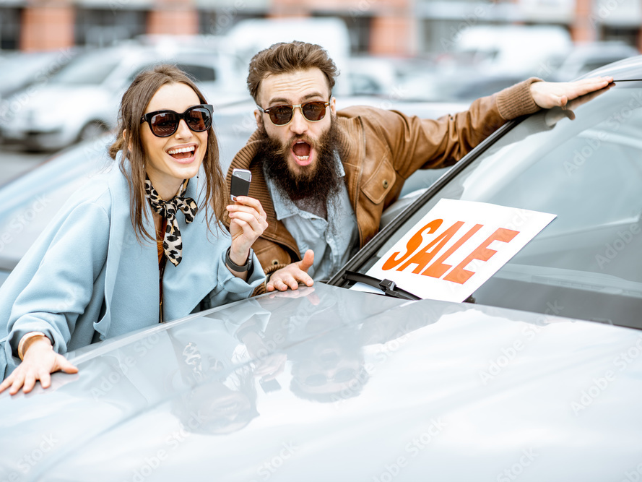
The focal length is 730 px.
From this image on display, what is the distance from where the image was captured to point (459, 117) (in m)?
3.08

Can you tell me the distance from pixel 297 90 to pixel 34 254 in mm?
1220

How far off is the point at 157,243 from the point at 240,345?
0.59m

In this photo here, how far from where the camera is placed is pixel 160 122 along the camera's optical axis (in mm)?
2172

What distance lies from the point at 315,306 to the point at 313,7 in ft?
110

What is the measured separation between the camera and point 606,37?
40.8 meters

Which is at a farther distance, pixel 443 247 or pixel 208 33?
pixel 208 33

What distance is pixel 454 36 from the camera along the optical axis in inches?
1380

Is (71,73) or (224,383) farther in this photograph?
(71,73)

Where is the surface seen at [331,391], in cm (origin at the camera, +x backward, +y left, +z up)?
(-150, -2, -31)

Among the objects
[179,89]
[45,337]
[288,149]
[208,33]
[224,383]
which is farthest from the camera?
[208,33]

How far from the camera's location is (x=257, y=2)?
3245cm

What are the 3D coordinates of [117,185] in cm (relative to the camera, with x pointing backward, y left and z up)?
(-217, 60, 17)

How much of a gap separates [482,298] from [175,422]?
90 centimetres

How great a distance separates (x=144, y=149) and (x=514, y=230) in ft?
3.69

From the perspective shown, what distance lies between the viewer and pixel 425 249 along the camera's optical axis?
219 centimetres

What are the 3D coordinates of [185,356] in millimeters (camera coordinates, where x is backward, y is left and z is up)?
(-1725, 318, -272)

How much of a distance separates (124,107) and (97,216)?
376mm

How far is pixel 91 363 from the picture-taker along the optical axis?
5.68 ft

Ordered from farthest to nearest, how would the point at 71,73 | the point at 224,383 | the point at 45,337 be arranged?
the point at 71,73
the point at 45,337
the point at 224,383

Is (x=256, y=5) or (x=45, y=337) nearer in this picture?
(x=45, y=337)

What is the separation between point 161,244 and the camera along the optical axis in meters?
2.32

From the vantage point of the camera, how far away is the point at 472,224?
218 centimetres
